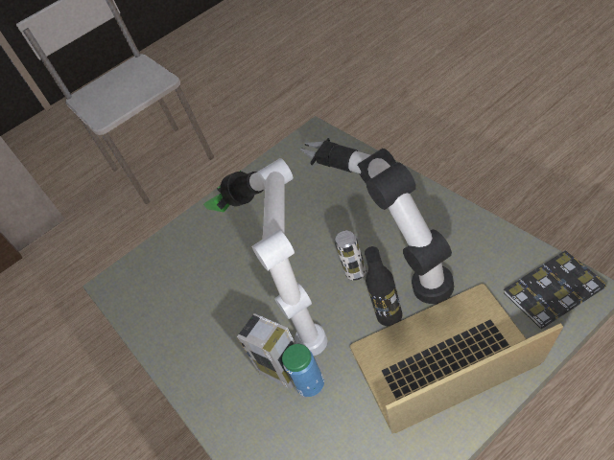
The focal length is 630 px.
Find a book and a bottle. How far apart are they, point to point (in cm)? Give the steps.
Book: at (554, 288), depth ≈ 137.5 cm
Bottle: at (382, 289), depth ≈ 133.8 cm
Gap in the image plane ≈ 37.9 cm
Depth gap = 137.5 - 133.8 = 3.7 cm
Distance = √(gap in the image plane² + depth gap²) = √(37.9² + 3.7²) = 38.1 cm
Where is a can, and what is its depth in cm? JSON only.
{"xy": [350, 255], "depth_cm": 147.6}
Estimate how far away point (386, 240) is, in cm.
161.1
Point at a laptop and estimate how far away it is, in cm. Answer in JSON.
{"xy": [444, 353], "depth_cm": 134.2}
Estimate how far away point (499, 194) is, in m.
2.478
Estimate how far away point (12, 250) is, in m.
2.915
